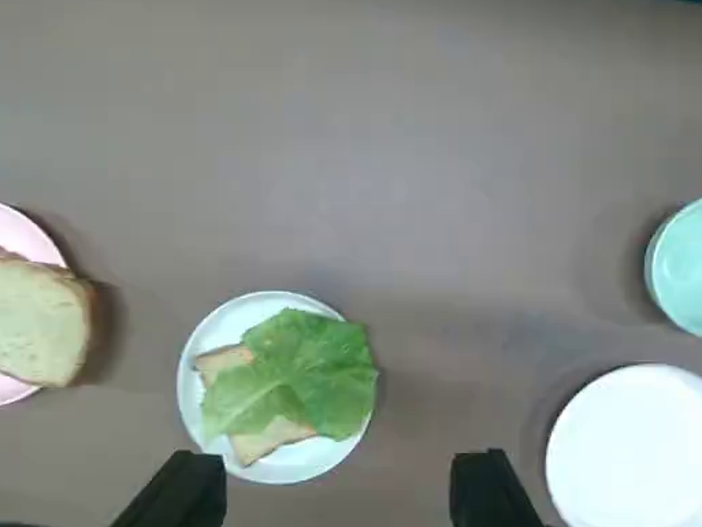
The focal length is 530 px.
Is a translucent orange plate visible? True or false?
false
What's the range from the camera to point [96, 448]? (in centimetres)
52.9 cm
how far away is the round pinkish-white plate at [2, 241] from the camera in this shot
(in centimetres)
51.9 cm
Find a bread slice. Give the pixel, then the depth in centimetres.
[28, 319], 47.9 cm
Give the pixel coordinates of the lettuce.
[296, 378]
